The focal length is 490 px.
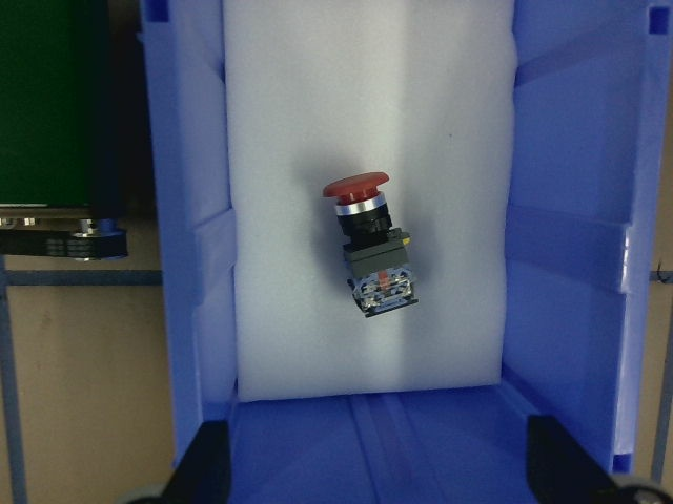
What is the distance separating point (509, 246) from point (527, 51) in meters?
0.115

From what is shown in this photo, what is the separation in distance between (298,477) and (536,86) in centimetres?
24.7

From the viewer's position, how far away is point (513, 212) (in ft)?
0.985

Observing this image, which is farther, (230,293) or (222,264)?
(230,293)

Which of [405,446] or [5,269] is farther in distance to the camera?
[5,269]

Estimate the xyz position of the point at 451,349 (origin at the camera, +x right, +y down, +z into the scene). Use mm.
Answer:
(74, 63, 319)

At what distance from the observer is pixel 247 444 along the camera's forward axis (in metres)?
0.270

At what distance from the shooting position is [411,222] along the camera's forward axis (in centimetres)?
30.6

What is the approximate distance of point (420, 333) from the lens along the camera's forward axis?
0.316 meters

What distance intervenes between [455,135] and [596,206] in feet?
0.327

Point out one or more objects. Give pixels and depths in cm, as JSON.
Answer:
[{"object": "red button", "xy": [367, 246], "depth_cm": 27.7}]

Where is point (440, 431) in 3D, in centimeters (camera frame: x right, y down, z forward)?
(5.9, 10.4, 28.5)

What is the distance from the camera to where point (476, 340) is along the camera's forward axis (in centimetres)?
32.0

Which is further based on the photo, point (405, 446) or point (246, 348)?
point (246, 348)

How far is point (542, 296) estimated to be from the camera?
276 millimetres

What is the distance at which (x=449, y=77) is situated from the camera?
11.53 inches

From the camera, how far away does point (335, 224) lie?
0.985ft

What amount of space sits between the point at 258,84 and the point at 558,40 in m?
0.163
